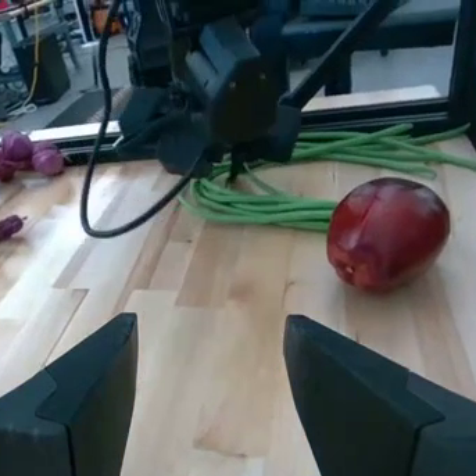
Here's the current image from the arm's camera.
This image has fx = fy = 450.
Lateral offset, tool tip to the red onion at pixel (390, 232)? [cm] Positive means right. 13.8
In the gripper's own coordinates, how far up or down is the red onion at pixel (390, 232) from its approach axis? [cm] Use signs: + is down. 3.5
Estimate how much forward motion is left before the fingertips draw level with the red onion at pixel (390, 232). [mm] 195
